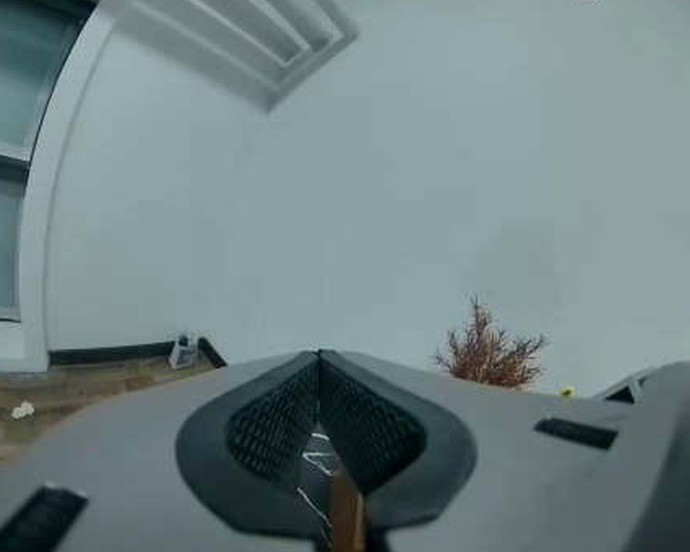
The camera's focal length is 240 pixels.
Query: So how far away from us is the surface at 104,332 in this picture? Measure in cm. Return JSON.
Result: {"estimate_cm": 94.3}
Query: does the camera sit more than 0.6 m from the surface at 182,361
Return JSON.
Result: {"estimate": true}
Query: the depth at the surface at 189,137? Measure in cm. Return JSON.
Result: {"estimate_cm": 91.5}
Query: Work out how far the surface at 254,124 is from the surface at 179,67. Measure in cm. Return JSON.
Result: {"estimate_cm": 50.6}
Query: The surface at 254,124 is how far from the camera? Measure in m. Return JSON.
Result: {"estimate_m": 1.149}
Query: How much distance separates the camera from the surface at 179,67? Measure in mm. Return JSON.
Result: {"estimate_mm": 714}
